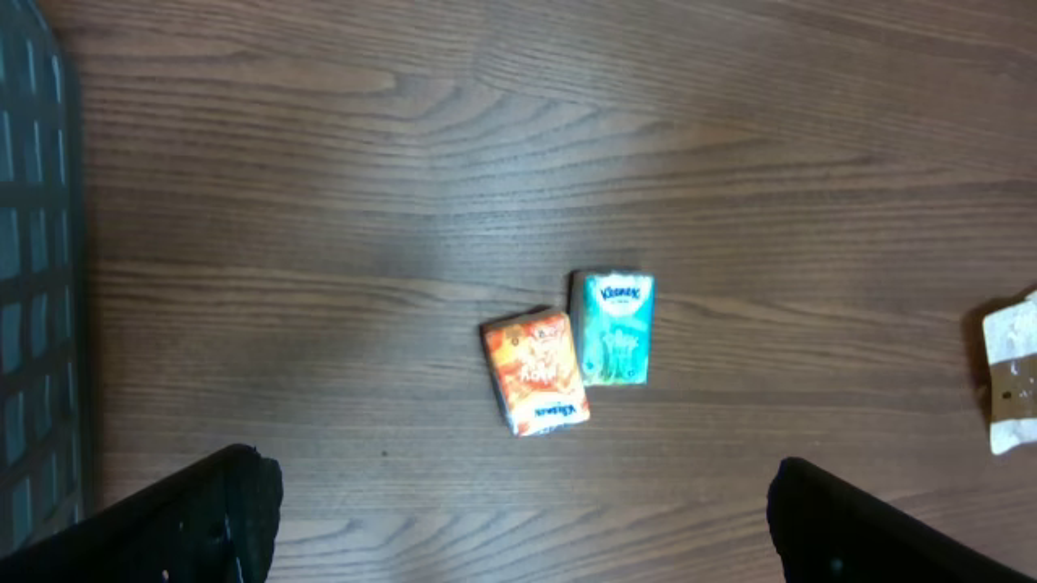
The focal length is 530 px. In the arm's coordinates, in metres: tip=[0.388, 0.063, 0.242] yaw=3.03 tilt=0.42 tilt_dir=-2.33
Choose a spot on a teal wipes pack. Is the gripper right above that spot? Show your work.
Teal wipes pack: at (613, 297)
Where the gripper would land: (418, 297)
Offset right in the image ≈ 0.120 m
Offset up in the image ≈ 0.000 m
Image right, in the arm's axes = (cos(yaw), sin(yaw)) = (cos(3.03), sin(3.03)) = (-0.994, 0.111)
Image up, in the arm's axes = (-sin(yaw), cos(yaw)) = (-0.111, -0.994)
Move = offset right × image right + offset up × image up = 0.120 × (-0.994, 0.111) + 0.000 × (-0.111, -0.994) = (-0.119, 0.013) m
Goal = tip + move = (0.388, 0.063) + (-0.119, 0.013) = (0.269, 0.076) m
Distance to move = √((-0.119)² + 0.013²) = 0.120 m
Lined up (within 0.02 m)? 0.120 ≥ 0.02, so no
